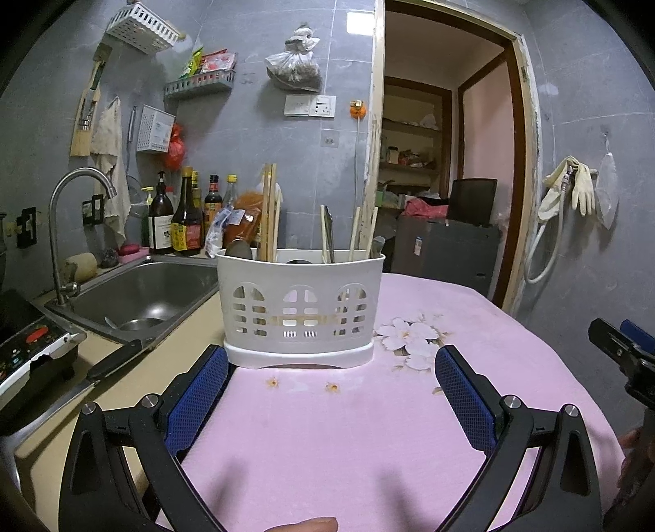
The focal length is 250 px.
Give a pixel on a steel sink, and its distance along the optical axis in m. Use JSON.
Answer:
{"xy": [139, 294], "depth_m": 0.561}

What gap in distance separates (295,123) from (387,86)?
165.4 cm

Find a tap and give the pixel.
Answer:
(54, 228)

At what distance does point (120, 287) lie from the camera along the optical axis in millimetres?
493

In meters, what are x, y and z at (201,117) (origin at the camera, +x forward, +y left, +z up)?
(0.723, 0.483, 0.604)

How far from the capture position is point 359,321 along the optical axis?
28.0 centimetres

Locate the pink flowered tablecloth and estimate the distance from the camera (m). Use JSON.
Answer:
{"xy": [327, 442], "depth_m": 0.179}

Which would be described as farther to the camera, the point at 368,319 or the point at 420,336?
the point at 420,336

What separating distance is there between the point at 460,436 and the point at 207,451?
0.223m

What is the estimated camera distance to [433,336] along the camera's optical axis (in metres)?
0.360

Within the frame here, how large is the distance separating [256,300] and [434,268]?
1.173 m

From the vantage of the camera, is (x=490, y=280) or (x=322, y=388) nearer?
(x=322, y=388)

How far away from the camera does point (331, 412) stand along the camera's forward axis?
0.214 meters

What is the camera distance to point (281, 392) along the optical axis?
23.5 centimetres

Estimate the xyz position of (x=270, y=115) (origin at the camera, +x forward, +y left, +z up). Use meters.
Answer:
(0.726, 0.203, 0.559)

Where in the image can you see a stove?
[28, 348]

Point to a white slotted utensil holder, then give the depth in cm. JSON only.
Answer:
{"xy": [300, 305], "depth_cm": 25.3}

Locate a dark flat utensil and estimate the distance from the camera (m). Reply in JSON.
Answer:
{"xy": [329, 233], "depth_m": 0.311}

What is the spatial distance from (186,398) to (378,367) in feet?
0.826

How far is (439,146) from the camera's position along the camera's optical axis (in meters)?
1.857

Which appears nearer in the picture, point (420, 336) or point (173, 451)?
point (173, 451)

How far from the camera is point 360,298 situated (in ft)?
0.885

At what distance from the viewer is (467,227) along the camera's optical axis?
1.186 metres
